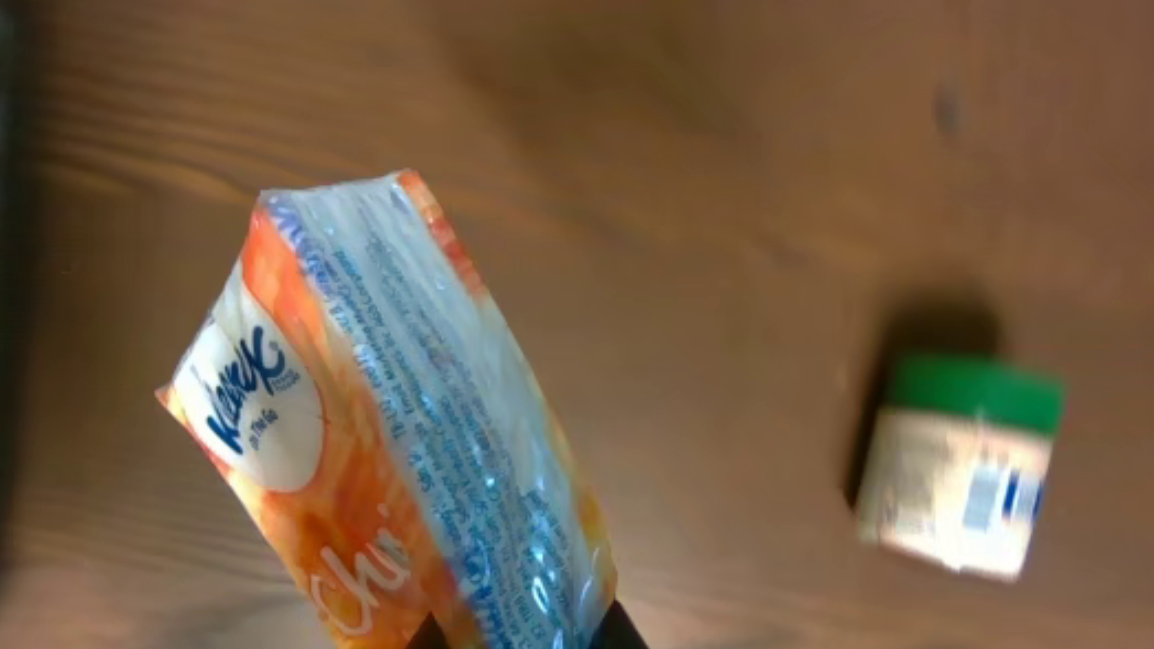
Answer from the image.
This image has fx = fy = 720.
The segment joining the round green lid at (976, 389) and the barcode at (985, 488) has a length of 40 mm.
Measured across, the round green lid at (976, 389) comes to 25 mm.
